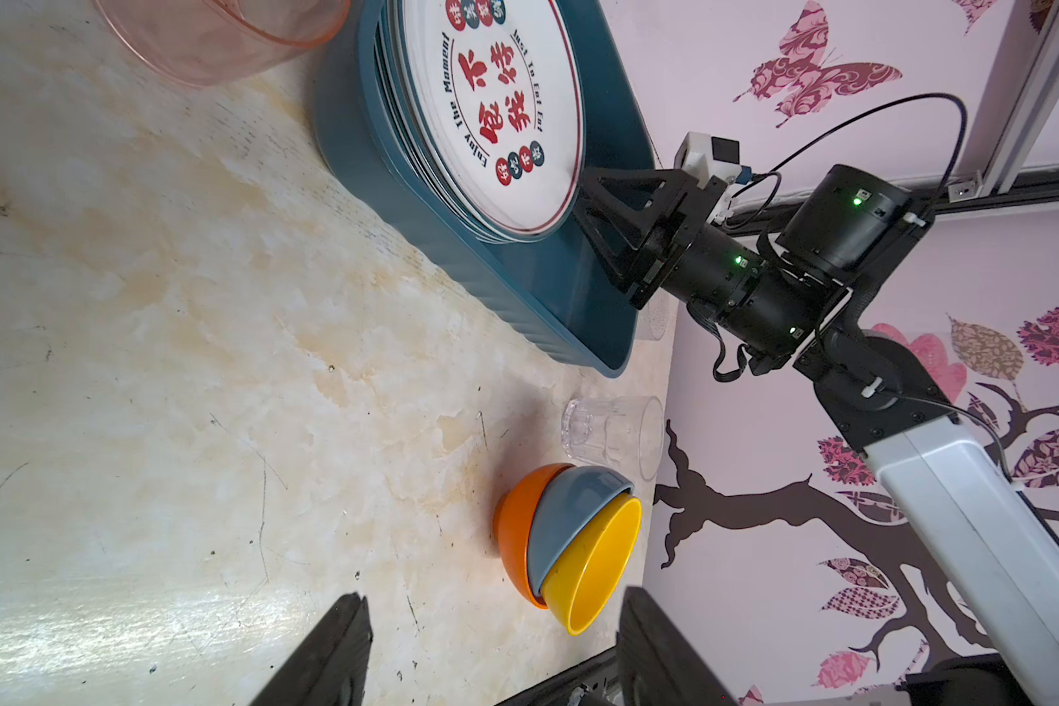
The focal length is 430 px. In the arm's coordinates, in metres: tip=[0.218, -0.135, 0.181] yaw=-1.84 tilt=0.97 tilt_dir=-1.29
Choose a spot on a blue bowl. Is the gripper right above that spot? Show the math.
Blue bowl: pixel (584, 489)
Where the gripper would land: (190, 483)
Gap right in the image ≈ 0.234 m
Gap up in the image ≈ -0.039 m
Image right, in the arm's axes = (cos(yaw), sin(yaw)) = (cos(-1.84), sin(-1.84)) = (-0.266, -0.964)
Image up, in the arm's axes = (-sin(yaw), cos(yaw)) = (0.964, -0.266)
Move = gap right × image right + gap up × image up = 0.234 × (-0.266, -0.964) + (-0.039) × (0.964, -0.266) = (-0.100, -0.215) m
New position = tip + move = (0.218, -0.135) + (-0.100, -0.215) = (0.118, -0.350) m
Distance to move = √((-0.100)² + (-0.215)²) = 0.237 m
Lined up (within 0.02 m)? 0.237 ≥ 0.02, so no
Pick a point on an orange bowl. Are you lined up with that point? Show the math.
Orange bowl: pixel (514, 510)
Where the gripper would land: (190, 483)
Gap right in the image ≈ 0.217 m
Gap up in the image ≈ -0.060 m
Image right, in the arm's axes = (cos(yaw), sin(yaw)) = (cos(-1.84), sin(-1.84)) = (-0.266, -0.964)
Image up, in the arm's axes = (-sin(yaw), cos(yaw)) = (0.964, -0.266)
Move = gap right × image right + gap up × image up = 0.217 × (-0.266, -0.964) + (-0.060) × (0.964, -0.266) = (-0.116, -0.193) m
New position = tip + move = (0.218, -0.135) + (-0.116, -0.193) = (0.102, -0.328) m
Distance to move = √((-0.116)² + (-0.193)²) = 0.225 m
Lined up (within 0.02 m)? 0.225 ≥ 0.02, so no
